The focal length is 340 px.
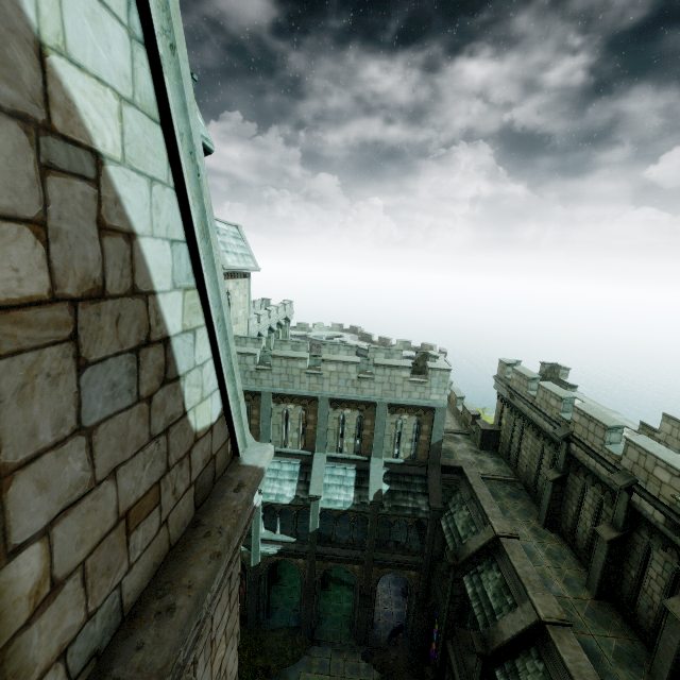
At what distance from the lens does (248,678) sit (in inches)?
703

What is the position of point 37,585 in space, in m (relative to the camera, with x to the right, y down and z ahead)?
(-1.31, 1.06, 1.47)

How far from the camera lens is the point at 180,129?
2.14 meters

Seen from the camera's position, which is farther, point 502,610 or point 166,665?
point 502,610

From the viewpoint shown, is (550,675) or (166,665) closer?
(166,665)

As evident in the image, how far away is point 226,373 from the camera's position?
3.29 m

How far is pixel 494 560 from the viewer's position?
1414cm

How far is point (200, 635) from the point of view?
2.69 m

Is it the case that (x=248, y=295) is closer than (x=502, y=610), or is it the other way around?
(x=502, y=610)

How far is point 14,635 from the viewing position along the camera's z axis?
4.50ft

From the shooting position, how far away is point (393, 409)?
1883 centimetres

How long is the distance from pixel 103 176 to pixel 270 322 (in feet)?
99.1

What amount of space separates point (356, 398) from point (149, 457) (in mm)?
16660

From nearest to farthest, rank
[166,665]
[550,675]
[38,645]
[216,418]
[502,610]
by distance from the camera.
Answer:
1. [38,645]
2. [166,665]
3. [216,418]
4. [550,675]
5. [502,610]

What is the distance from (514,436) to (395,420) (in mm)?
7492

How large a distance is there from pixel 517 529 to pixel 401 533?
8107 mm

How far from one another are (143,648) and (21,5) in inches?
121

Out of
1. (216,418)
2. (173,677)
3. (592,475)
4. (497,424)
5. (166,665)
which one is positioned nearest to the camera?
(166,665)

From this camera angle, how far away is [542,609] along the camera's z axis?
10.8m

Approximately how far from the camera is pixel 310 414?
62.8 feet

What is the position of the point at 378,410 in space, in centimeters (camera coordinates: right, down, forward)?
(212, 387, 1861)

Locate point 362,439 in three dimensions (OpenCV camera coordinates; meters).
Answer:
(1.29, 5.63, 19.27)

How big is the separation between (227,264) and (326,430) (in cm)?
1072
